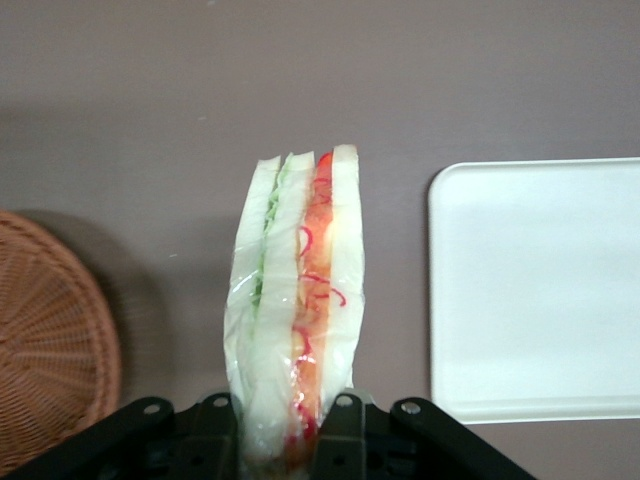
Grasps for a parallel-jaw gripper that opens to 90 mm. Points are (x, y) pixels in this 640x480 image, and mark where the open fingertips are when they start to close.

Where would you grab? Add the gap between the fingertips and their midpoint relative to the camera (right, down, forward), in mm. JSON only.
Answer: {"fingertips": [[451, 153], [462, 182]], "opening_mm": 30, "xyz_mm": [134, -77, 386]}

